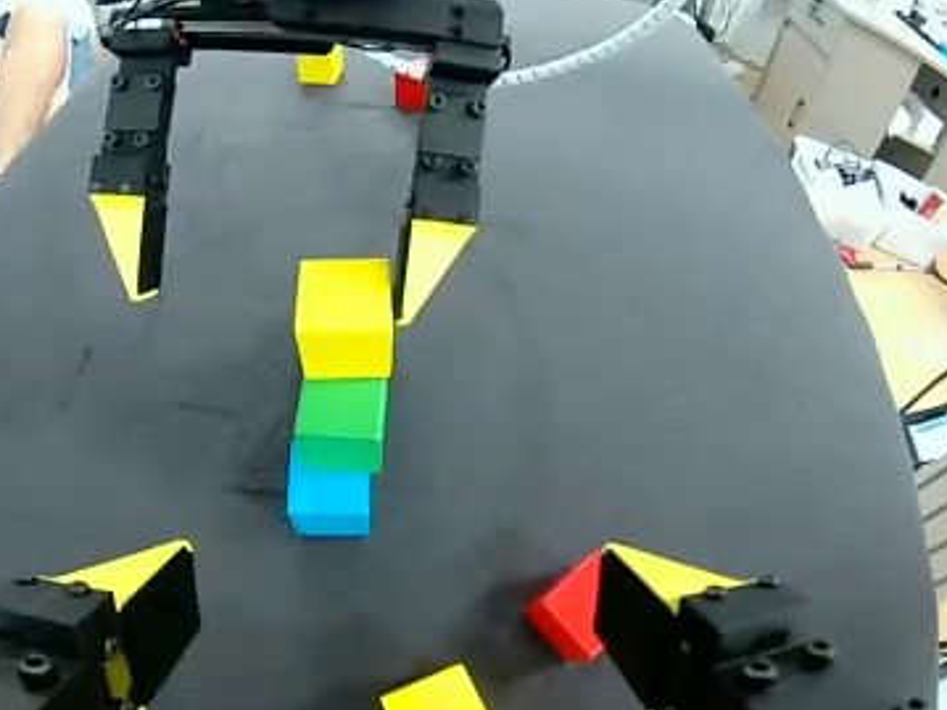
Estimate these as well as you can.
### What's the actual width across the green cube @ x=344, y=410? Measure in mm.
30 millimeters

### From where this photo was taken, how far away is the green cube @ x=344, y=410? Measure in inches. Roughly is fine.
7 inches

